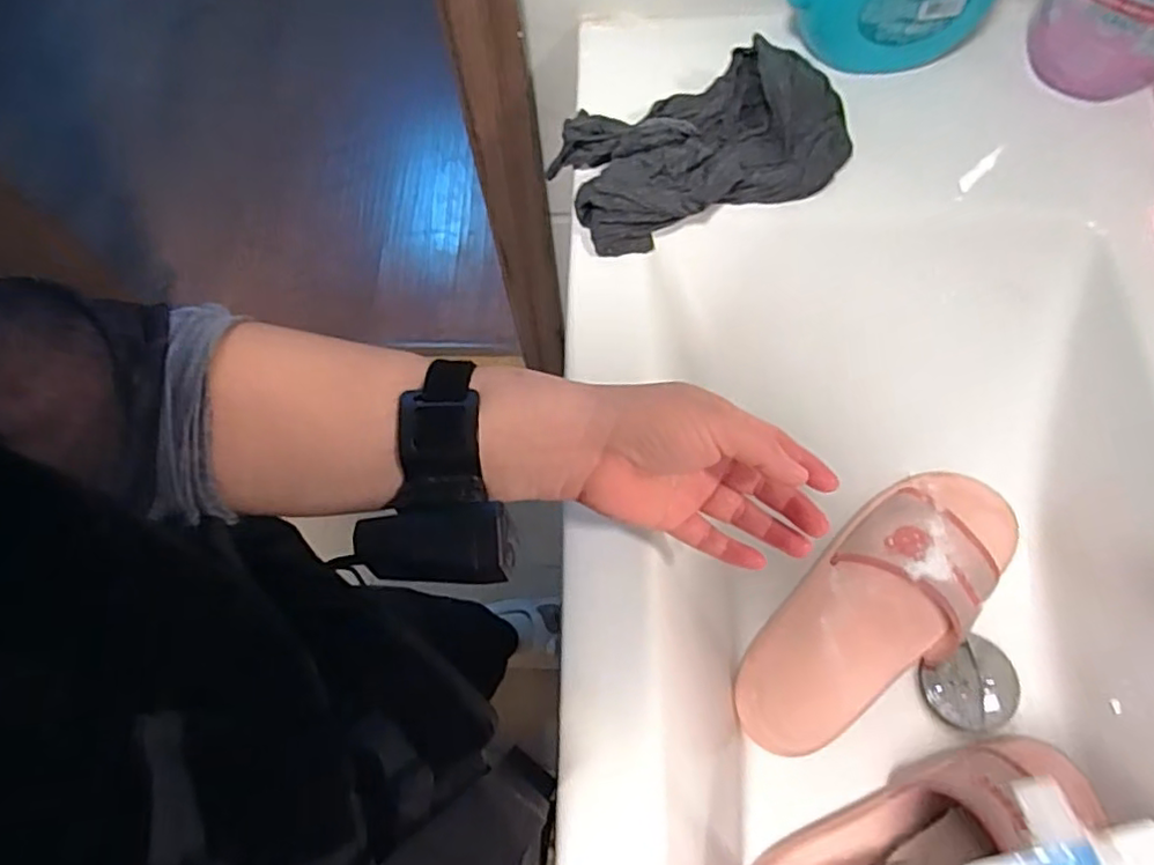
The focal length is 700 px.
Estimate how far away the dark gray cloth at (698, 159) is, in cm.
49.7
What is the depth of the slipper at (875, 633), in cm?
50.3
